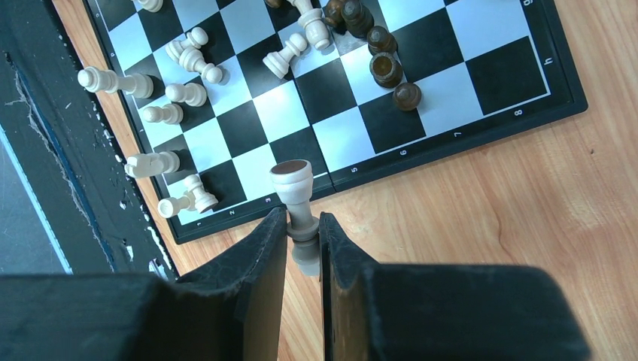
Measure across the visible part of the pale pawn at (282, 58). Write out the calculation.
Actual size ≈ 2.7 cm
Opposite edges: (271, 70), (303, 37)
Size in the image = sqrt((303 - 271)^2 + (70 - 37)^2) = 46 px
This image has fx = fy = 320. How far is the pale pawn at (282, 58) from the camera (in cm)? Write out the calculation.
Depth = focal length * actual size / size in the image = 320 * 2.7 / 46 = 18.8 cm
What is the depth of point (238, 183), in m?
0.232
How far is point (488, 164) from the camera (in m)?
0.195
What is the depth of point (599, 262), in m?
0.185
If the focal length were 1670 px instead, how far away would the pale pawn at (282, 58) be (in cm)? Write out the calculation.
Depth = focal length * actual size / size in the image = 1670 * 2.7 / 46 = 98.0 cm
